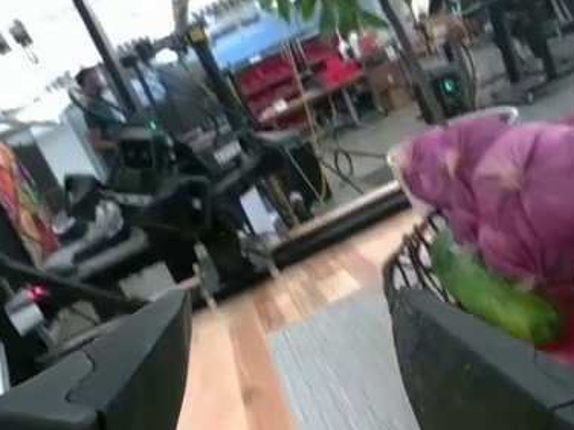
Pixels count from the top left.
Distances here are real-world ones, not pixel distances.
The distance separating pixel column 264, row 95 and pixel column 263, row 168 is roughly 3.92 metres.
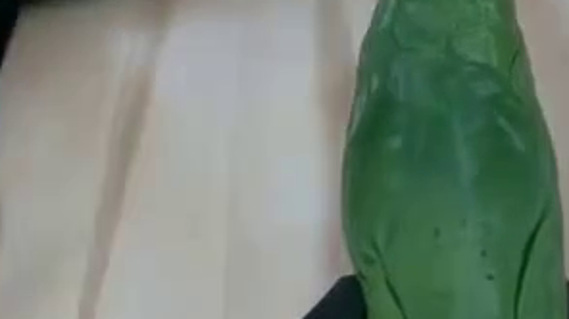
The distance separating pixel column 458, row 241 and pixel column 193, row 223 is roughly 0.15 metres.
